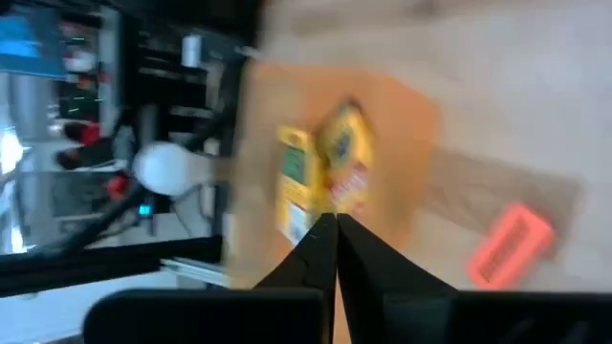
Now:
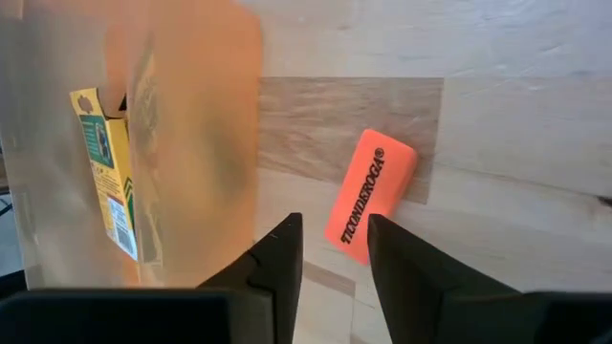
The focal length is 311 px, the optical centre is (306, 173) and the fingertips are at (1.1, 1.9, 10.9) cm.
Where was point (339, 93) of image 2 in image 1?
[495, 171]
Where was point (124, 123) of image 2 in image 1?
[321, 159]
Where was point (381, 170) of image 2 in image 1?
[520, 234]
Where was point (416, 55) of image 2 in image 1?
[562, 160]
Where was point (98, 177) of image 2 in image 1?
[283, 185]
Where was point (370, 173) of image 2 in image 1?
[509, 234]
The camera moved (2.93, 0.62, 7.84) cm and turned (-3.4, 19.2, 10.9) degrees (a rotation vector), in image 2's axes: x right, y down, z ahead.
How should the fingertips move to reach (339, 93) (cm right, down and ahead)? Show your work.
Match in image 1: (495, 171)
Lens distortion: small
Corrected for the turn = (495, 171) rotated by (3.4, -19.2, -10.9) degrees = (369, 132)
Parallax in y = 132 − 93 = 39 px
Pixels from centre = 132 − 173 = -41 px
Depth = (focal length × move down − pixels from centre × move ahead) ÷ parallax = (311 × 0.62 − (-41) × 7.84) ÷ 39 = (192.82 − (-321.44)) ÷ 39 = 514.26 ÷ 39 = 13.2 cm
Right of the camera = (x − centre x) × depth ÷ focal length = (339 − 306) × 13.2 ÷ 311 = 1.4 cm
Down from the camera = (y − centre y) × depth ÷ focal length = (93 − 173) × 13.2 ÷ 311 = -3.4 cm
From the fingertips = (right, down, depth) − fingertips = (1.4, -3.4, 13.2) − (1.1, 1.9, 10.9) = (0.3, -5.3, 2.3) cm
Between the fingers? no
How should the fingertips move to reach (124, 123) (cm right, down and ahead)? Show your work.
Match in image 1: (321, 159)
Lens distortion: small
Corrected for the turn = (321, 159) rotated by (3.4, -19.2, -10.9) degrees = (210, 147)
Parallax in x = 210 − 124 = 86 px
Pixels from centre = 210 − 306 = -96 px
Depth = (focal length × move right − pixels from centre × move ahead) ÷ parallax = (311 × 2.93 − (-96) × 7.84) ÷ 86 = (911.23 − (-752.64)) ÷ 86 = 1663.87 ÷ 86 = 19.3 cm
Right of the camera = (x − centre x) × depth ÷ focal length = (124 − 306) × 19.3 ÷ 311 = -11.3 cm
Down from the camera = (y − centre y) × depth ÷ focal length = (123 − 173) × 19.3 ÷ 311 = -3.1 cm
From the fingertips = (right, down, depth) − fingertips = (-11.3, -3.1, 19.3) − (1.1, 1.9, 10.9) = (-12.4, -5.0, 8.4) cm
Between the fingers? no
